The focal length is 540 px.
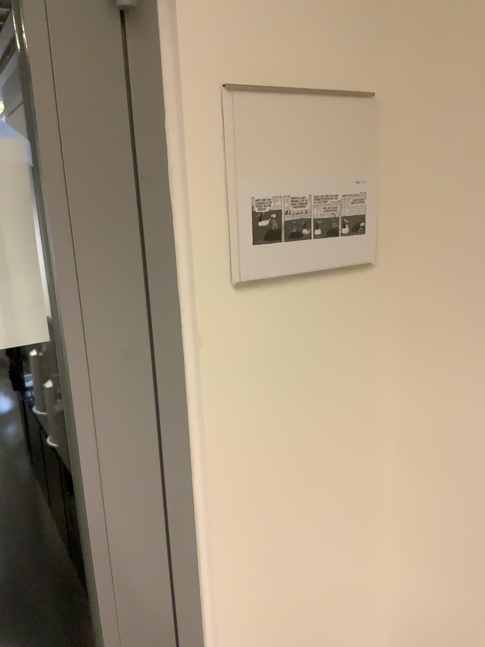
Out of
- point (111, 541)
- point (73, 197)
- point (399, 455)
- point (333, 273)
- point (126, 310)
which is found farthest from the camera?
point (399, 455)

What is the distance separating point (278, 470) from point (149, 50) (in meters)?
0.52

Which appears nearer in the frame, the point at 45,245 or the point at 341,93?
the point at 45,245

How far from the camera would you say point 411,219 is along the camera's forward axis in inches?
27.7

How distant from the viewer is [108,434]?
61 centimetres

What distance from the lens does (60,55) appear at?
1.66 ft

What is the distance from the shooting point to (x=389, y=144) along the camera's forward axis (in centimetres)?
70

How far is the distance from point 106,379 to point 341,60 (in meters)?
0.46

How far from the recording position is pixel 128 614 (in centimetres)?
66

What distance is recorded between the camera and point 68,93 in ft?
1.69

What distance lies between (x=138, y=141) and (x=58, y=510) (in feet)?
8.07

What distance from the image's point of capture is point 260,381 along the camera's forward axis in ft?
2.21

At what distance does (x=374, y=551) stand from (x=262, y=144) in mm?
631

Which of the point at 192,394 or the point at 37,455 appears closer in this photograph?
the point at 192,394

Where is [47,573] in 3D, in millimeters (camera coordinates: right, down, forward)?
(-848, 1127, 2375)

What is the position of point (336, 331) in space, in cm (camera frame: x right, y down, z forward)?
(13, 2, 72)

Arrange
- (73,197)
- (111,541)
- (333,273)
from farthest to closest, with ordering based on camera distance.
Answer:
1. (333,273)
2. (111,541)
3. (73,197)

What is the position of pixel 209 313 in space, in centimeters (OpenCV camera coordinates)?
(-4, 0, 62)

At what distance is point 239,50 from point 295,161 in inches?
5.3

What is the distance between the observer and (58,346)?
610 mm

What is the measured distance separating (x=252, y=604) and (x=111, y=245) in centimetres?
52

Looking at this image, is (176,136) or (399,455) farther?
(399,455)

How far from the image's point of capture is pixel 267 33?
0.59 m
